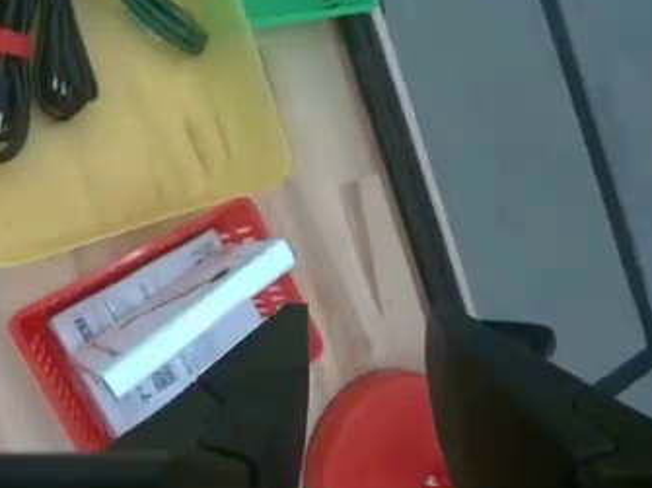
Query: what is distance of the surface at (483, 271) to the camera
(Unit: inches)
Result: 66.0 inches.
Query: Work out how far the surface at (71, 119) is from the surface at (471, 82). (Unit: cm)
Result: 146.1 centimetres.
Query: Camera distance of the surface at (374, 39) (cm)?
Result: 49.5 centimetres.
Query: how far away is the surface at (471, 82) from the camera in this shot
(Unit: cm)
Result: 169.6 centimetres.
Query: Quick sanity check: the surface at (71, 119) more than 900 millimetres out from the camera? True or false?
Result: False.
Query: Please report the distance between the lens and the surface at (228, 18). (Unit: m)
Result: 0.395 metres.
